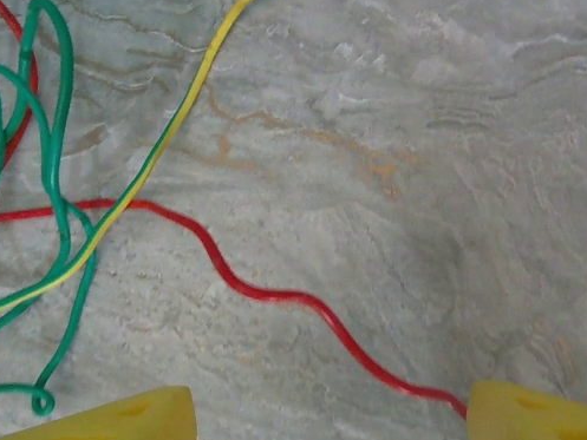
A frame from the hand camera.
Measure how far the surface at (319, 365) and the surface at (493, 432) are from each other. 6.2 centimeters
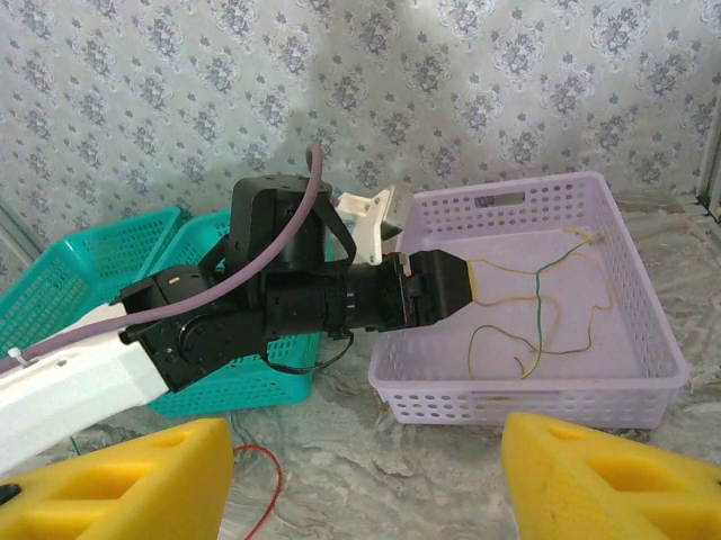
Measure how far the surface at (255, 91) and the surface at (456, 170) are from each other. 32.0 centimeters
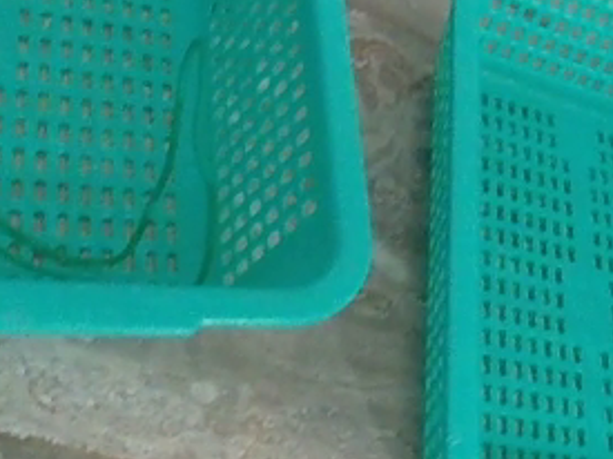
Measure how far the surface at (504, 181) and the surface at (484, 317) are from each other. 8.7 centimeters
